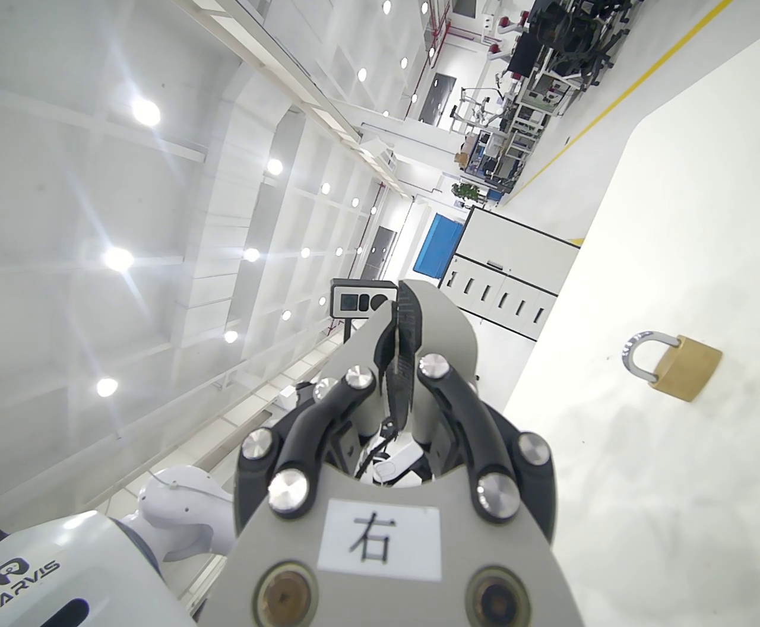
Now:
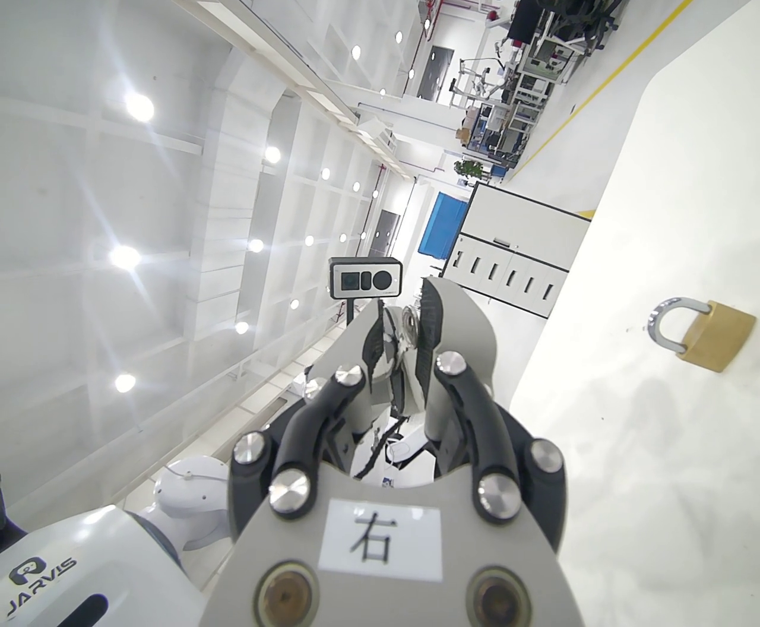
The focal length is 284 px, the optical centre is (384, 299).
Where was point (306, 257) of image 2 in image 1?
[301, 268]
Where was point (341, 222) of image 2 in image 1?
[338, 236]
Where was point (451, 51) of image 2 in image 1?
[453, 79]
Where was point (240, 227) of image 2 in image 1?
[237, 236]
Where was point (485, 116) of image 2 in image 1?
[484, 142]
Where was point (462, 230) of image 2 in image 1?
[457, 251]
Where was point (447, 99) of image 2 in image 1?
[448, 124]
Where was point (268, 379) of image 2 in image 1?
[253, 390]
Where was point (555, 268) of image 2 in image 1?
[545, 292]
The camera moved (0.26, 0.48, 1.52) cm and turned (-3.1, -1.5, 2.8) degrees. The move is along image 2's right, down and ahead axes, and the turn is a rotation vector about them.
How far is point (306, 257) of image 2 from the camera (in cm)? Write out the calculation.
Same point in image 1: (301, 268)
Lens distortion: small
Corrected for the turn = (301, 268) rotated by (3.1, 1.5, -2.8) degrees = (307, 257)
Parallax in x = 307 - 306 = 1 px, too small to triangulate
Depth ~ 528.6 cm
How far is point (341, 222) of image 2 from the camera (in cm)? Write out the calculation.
Same point in image 1: (338, 236)
Lens distortion: small
Corrected for the turn = (338, 236) rotated by (3.1, 1.5, -2.8) degrees = (342, 222)
Parallax in x = 342 - 341 = 1 px, too small to triangulate
Depth ~ 581.1 cm
